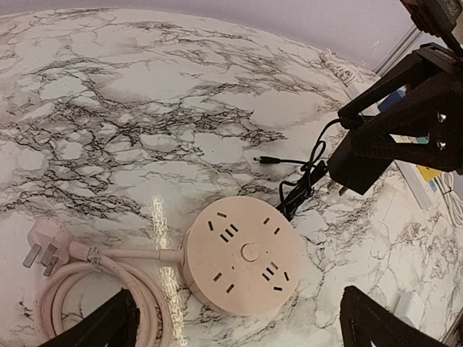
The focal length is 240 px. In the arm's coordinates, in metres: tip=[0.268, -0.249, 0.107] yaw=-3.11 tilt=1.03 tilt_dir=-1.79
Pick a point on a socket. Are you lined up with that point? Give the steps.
Socket: pixel (243, 249)
Spot straight below the gripper: (190, 307)
Error right in the picture ≈ 0.034 m
Error up in the picture ≈ 0.047 m
Picture right, in the arm's axes = (cos(yaw), sin(yaw)) = (cos(-3.11), sin(-3.11)) = (-1.000, -0.032)
Picture up, in the arm's axes = (-sin(yaw), cos(yaw)) = (0.032, -1.000)
Move = error right × picture right + error up × picture up = 0.034 × (-1.000, -0.032) + 0.047 × (0.032, -1.000) = (-0.032, -0.048) m
New position = tip + move = (0.268, -0.249) + (-0.032, -0.048) = (0.236, -0.297) m
Distance to move = √((-0.032)² + (-0.048)²) = 0.058 m
Lined up (within 0.02 m)? 0.058 ≥ 0.02, so no
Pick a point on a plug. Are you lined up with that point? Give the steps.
Plug: pixel (48, 238)
Spot straight below the gripper: (190, 307)
Error right in the picture ≈ -0.110 m
Error up in the picture ≈ 0.030 m
Picture right, in the arm's axes = (cos(yaw), sin(yaw)) = (cos(-3.11), sin(-3.11)) = (-1.000, -0.032)
Picture up, in the arm's axes = (-sin(yaw), cos(yaw)) = (0.032, -1.000)
Move = error right × picture right + error up × picture up = -0.110 × (-1.000, -0.032) + 0.030 × (0.032, -1.000) = (0.111, -0.026) m
New position = tip + move = (0.268, -0.249) + (0.111, -0.026) = (0.379, -0.275) m
Distance to move = √(0.111² + (-0.026)²) = 0.114 m
Lined up (within 0.02 m)? 0.114 ≥ 0.02, so no
